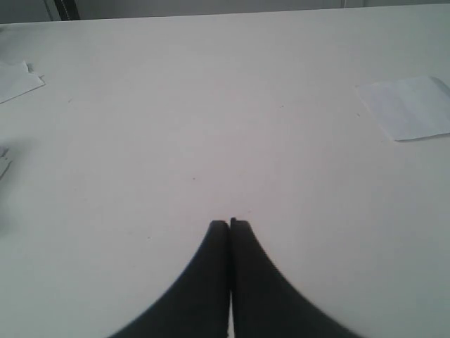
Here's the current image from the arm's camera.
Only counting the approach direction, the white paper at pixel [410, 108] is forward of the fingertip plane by 295 millimeters.
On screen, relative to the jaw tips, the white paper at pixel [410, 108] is higher.
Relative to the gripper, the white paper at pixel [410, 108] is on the right.
